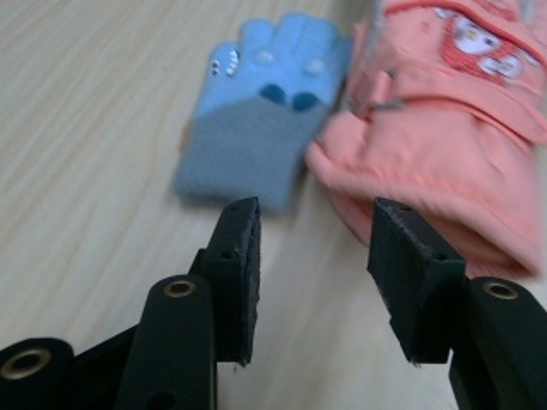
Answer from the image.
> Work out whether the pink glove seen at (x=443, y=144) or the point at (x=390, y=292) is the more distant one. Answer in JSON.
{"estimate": "pink glove seen at (x=443, y=144)"}
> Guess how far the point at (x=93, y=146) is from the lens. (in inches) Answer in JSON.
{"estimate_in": 7.7}
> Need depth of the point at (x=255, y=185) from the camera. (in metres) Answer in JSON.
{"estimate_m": 0.168}
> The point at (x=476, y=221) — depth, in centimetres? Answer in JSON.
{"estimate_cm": 11.7}
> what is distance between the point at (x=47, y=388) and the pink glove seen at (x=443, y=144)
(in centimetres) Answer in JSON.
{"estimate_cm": 12.6}
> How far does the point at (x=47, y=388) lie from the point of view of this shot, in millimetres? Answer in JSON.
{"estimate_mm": 52}
